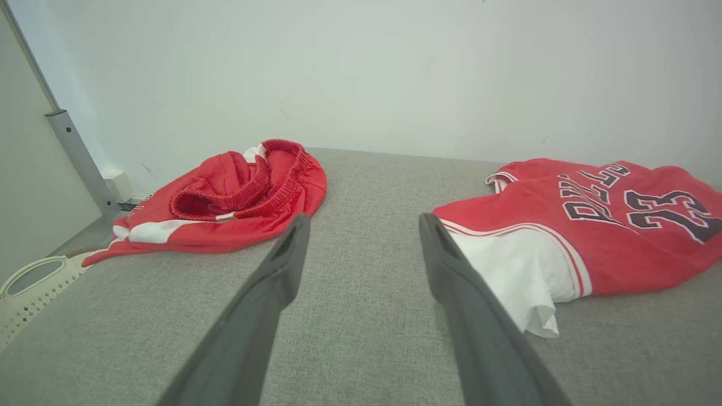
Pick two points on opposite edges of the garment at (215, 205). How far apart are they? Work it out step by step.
Actual size: about 25.3 cm
Edges: (114, 238), (323, 172)
Size in the image = sqrt((323 - 114)^2 + (238 - 172)^2) = 219 px
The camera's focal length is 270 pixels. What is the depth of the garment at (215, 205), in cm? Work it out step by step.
Distance from the camera = focal length * actual size / size in the image = 270 * 25.3 / 219 = 31.2 cm
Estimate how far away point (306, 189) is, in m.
0.325
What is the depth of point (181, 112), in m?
0.680
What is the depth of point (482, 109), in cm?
56.2
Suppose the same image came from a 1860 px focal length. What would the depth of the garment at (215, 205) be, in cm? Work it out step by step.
Distance from the camera = focal length * actual size / size in the image = 1860 * 25.3 / 219 = 214.9 cm
